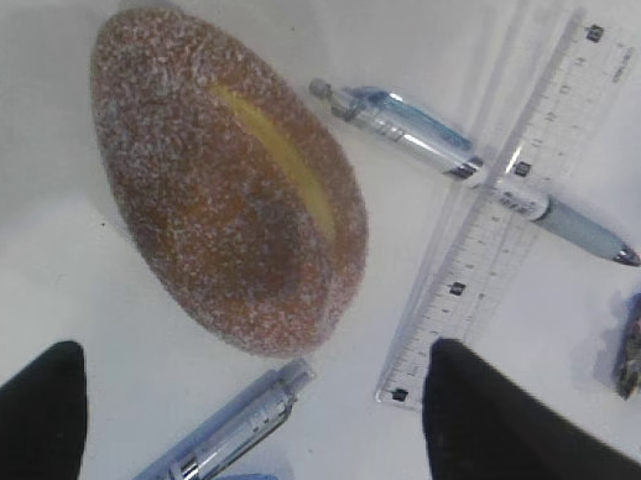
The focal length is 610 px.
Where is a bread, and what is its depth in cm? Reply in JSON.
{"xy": [220, 183], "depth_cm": 14.4}
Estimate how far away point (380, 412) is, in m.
0.24
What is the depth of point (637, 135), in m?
0.23
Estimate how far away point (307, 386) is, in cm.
23.1
